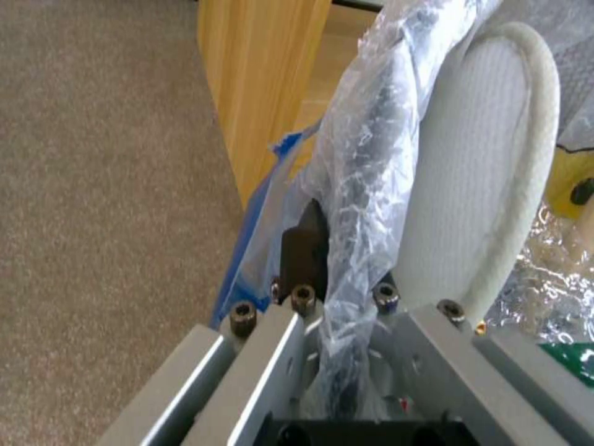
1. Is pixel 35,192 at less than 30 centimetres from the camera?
no
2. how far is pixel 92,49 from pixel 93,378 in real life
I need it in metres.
0.433 metres
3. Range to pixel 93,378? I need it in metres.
0.302 metres
